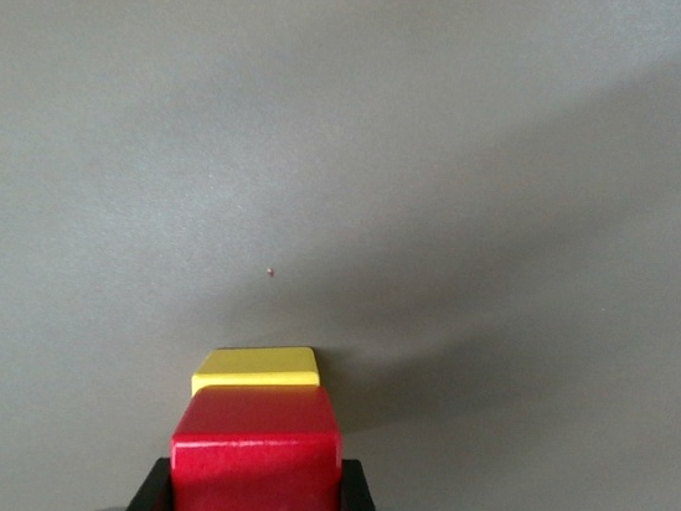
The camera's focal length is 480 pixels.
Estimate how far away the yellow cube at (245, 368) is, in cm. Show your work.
Real size: about 5.2 cm
Opposite edges: (194, 373), (317, 362)
Size in pixels = sqrt((317 - 194)^2 + (373 - 362)^2) = 123 px
Depth = focal length * real size / size in pixels = 480 * 5.2 / 123 = 20.3 cm
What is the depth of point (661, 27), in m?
0.216
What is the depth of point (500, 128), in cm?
22.1
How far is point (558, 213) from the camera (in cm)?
22.6
